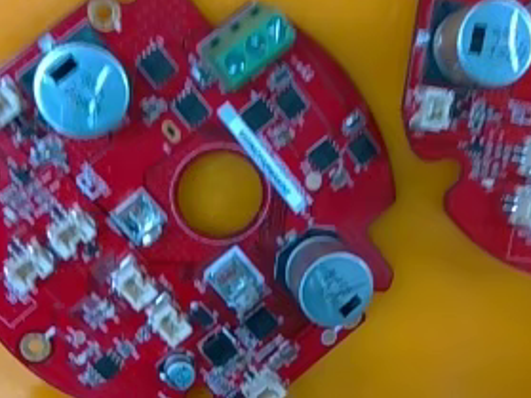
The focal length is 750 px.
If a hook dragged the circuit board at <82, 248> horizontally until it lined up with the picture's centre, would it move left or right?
right
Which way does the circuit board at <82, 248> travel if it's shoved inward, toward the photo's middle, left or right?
right
